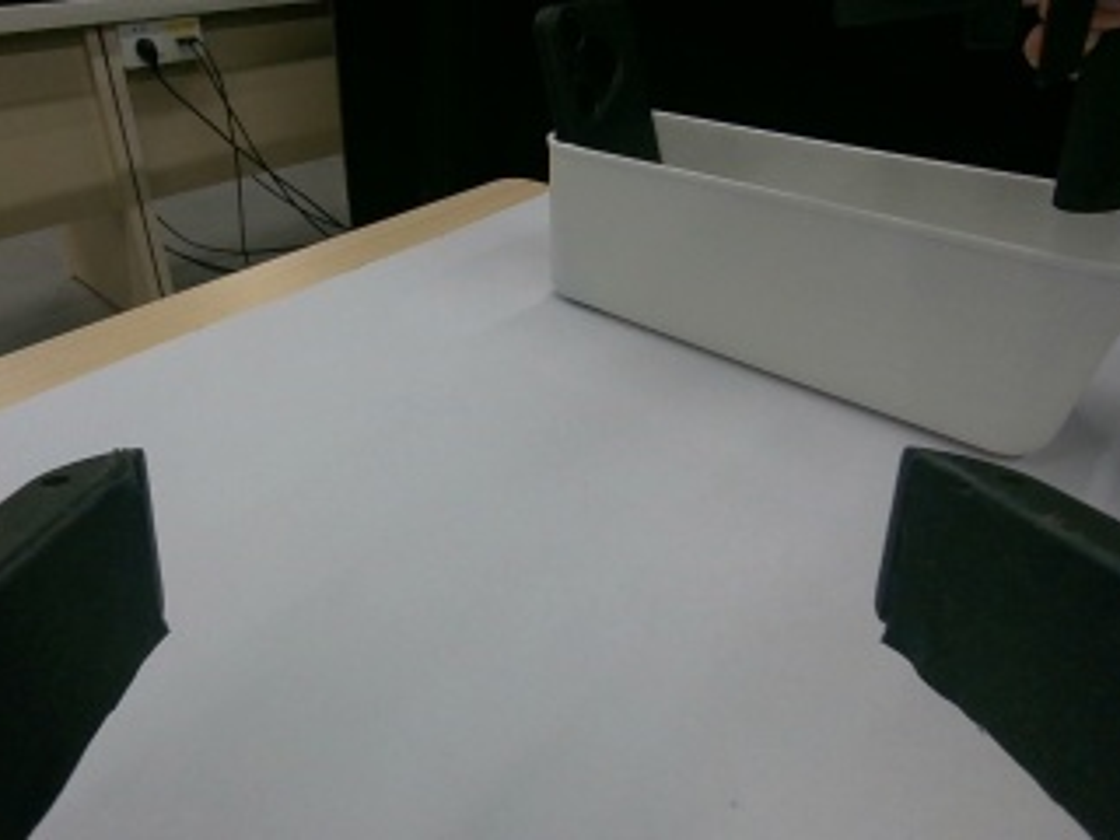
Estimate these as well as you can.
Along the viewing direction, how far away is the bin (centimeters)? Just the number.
33.5

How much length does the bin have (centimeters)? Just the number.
25.8

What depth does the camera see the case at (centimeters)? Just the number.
41.9

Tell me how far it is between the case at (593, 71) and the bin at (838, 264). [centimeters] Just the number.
17.6

